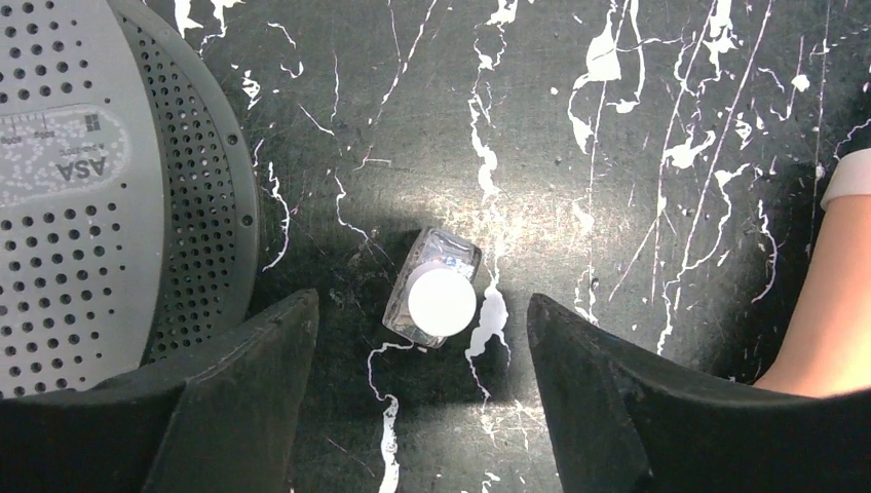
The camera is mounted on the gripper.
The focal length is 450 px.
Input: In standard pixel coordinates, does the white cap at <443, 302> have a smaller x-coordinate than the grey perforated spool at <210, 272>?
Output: no
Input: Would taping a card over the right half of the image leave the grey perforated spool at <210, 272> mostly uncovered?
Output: yes
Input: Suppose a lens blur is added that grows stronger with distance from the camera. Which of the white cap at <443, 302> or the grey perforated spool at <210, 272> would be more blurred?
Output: the grey perforated spool
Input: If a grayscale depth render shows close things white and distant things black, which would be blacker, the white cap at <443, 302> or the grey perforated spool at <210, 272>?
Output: the grey perforated spool
